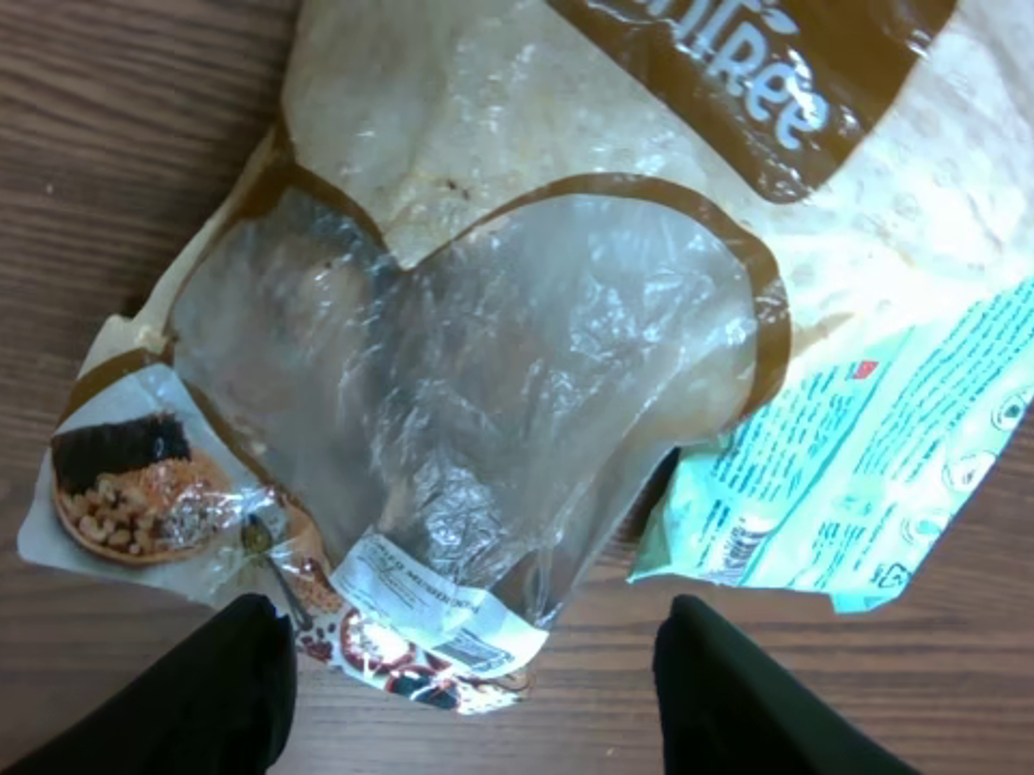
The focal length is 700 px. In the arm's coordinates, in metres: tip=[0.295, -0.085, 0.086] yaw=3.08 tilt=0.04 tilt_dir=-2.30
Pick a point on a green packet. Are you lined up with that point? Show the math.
Green packet: at (806, 506)
Going straight down, the gripper lands at: (442, 466)
Offset right in the picture ≈ 0.092 m
Offset up in the picture ≈ -0.029 m
Picture right, in the arm's axes = (cos(yaw), sin(yaw)) = (cos(3.08), sin(3.08)) = (-0.998, 0.062)
Picture up, in the arm's axes = (-sin(yaw), cos(yaw)) = (-0.062, -0.998)
Move = offset right × picture right + offset up × picture up = 0.092 × (-0.998, 0.062) + (-0.029) × (-0.062, -0.998) = (-0.090, 0.035) m
Goal = tip + move = (0.295, -0.085) + (-0.090, 0.035) = (0.205, -0.050) m
Length of the move = √((-0.090)² + 0.035²) = 0.097 m
Lined up (within 0.02 m)? 0.097 ≥ 0.02, so no
